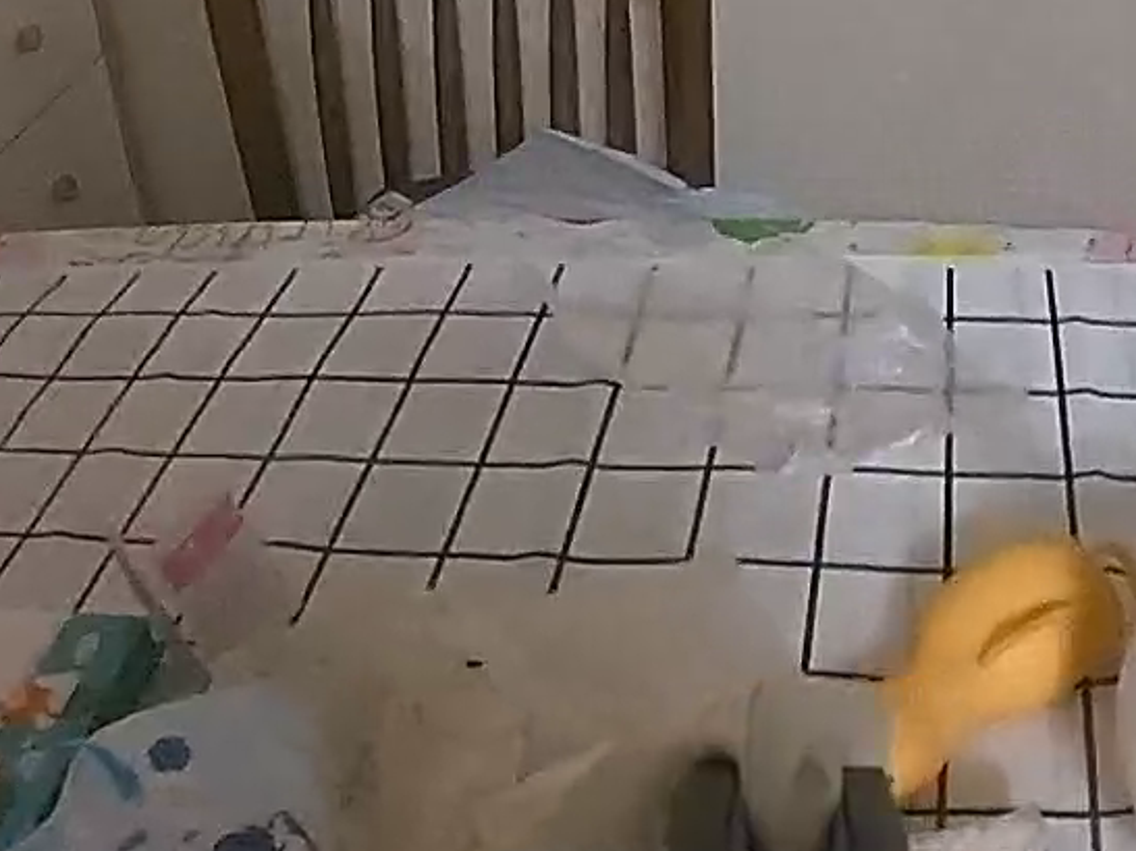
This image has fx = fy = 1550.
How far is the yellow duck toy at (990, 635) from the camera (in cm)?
40.2
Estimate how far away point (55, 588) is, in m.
0.458
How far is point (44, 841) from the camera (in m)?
0.326
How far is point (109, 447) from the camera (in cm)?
52.1
